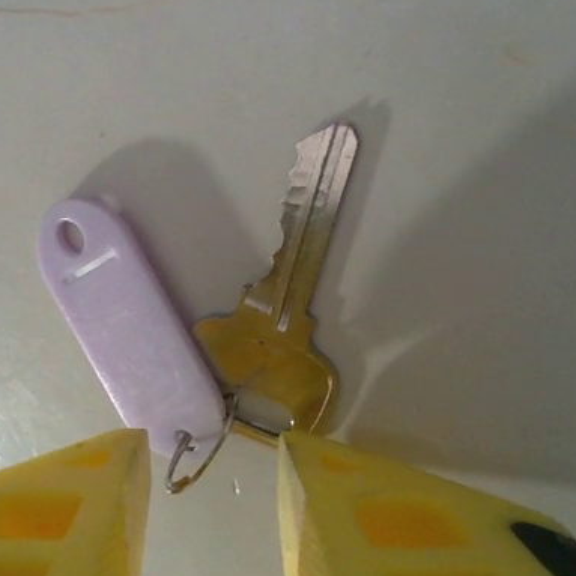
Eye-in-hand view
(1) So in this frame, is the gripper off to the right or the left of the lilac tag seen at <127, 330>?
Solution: right
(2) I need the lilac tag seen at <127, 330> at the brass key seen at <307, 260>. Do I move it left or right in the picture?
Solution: right
